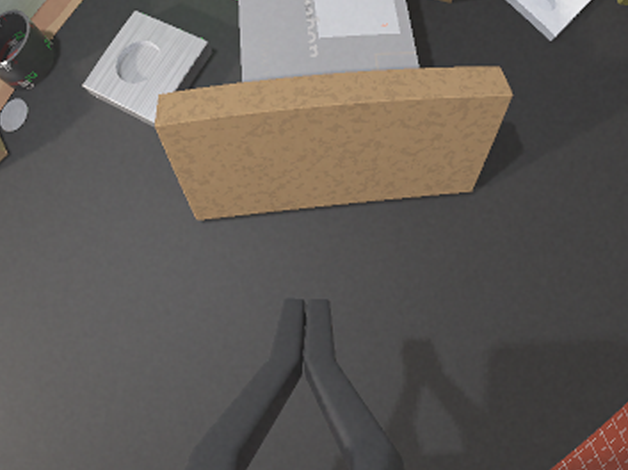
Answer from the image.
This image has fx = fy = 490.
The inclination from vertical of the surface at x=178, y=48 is 90 degrees.
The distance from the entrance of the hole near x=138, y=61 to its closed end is 0.6 cm.
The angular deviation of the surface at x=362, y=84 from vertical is 69 degrees.
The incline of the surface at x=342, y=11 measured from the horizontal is 0 degrees.
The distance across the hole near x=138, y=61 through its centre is 3.1 cm.
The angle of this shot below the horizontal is 82 degrees.
